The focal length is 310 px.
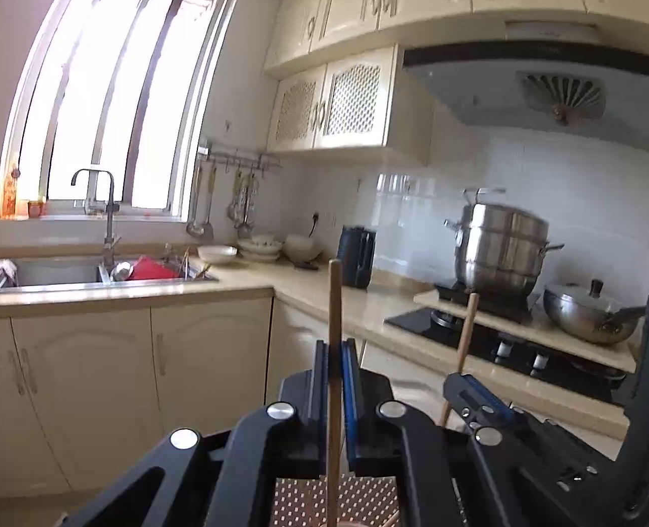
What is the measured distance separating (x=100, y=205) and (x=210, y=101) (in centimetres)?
71.3

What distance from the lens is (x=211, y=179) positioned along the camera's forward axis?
1401 mm

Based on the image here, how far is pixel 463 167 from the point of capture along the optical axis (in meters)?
1.152

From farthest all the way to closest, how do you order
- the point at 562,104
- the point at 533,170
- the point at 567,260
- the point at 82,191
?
the point at 82,191 > the point at 533,170 > the point at 567,260 > the point at 562,104

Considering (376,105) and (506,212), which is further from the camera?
(376,105)

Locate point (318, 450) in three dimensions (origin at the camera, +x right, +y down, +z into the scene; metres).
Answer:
(-0.002, 0.047, 0.067)

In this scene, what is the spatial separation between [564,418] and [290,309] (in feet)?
2.811

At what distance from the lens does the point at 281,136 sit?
148.5 cm

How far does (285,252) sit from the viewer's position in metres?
1.583

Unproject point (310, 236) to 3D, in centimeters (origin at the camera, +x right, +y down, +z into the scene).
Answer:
(-8.2, -15.8, 180.2)

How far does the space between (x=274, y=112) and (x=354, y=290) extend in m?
1.064

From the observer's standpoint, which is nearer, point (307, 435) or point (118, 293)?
point (307, 435)

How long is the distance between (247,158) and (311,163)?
39.8 cm

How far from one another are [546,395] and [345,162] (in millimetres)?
1372

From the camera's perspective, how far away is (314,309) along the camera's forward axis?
92.4 cm

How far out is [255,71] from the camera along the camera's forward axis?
140.1cm

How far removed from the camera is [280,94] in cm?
149.9

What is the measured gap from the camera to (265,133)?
1.539 metres

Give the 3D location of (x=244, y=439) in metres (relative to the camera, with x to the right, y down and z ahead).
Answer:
(-0.020, 0.042, 0.065)

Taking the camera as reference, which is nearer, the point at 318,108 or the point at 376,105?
the point at 376,105

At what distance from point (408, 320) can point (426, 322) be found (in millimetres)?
60

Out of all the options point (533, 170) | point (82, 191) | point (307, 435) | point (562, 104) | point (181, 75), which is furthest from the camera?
point (181, 75)

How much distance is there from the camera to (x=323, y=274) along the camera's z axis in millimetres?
1379
